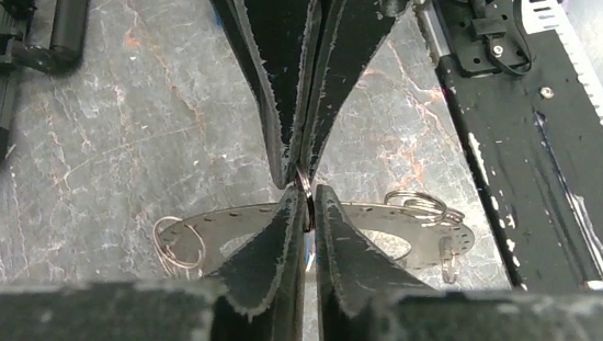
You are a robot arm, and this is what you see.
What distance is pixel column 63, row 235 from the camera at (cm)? 37.7 cm
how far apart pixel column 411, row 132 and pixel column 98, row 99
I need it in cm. 27.4 cm
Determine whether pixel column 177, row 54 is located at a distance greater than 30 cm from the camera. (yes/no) Yes
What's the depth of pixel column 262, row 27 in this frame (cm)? 9.5 cm
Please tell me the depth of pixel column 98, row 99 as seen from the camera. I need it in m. 0.417 m
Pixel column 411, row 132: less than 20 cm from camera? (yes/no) No
